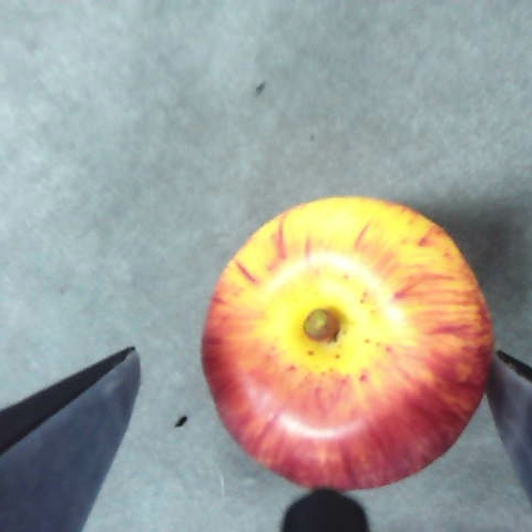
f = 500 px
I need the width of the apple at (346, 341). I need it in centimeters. 6.2 centimeters
